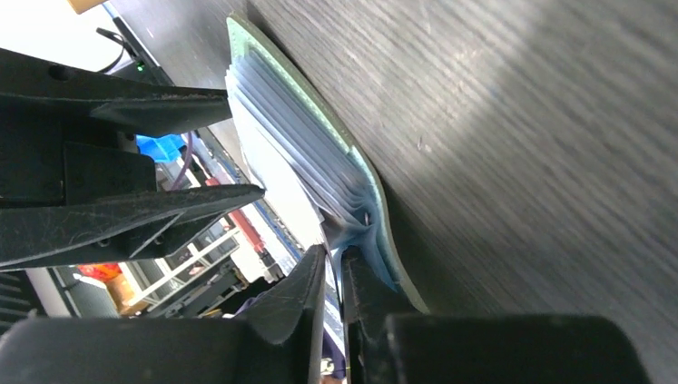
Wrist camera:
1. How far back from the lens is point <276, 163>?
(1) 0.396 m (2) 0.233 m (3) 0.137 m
(3)
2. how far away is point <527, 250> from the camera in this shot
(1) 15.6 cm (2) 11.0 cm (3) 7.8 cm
(3)
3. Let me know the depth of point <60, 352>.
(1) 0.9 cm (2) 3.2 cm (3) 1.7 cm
(2)
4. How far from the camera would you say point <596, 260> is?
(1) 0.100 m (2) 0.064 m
(2)
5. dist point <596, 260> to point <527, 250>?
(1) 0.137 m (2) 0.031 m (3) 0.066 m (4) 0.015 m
(4)
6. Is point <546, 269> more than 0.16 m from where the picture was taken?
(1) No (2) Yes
(1)
